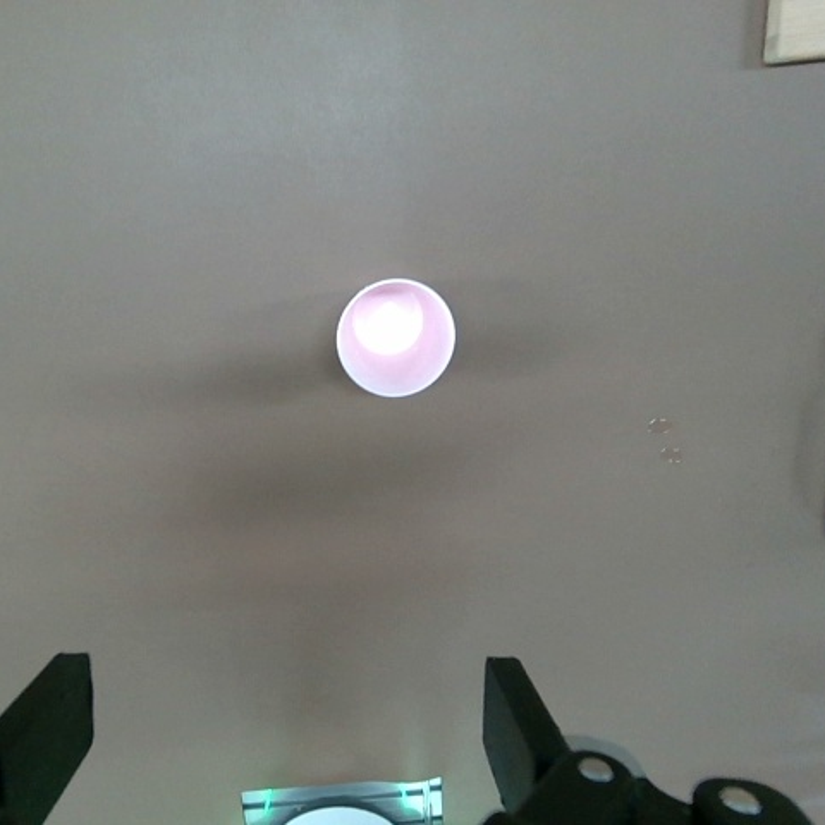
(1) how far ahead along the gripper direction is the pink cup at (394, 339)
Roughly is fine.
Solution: 35 centimeters
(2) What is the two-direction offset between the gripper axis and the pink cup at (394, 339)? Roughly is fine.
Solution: right: 6 centimeters, up: 9 centimeters
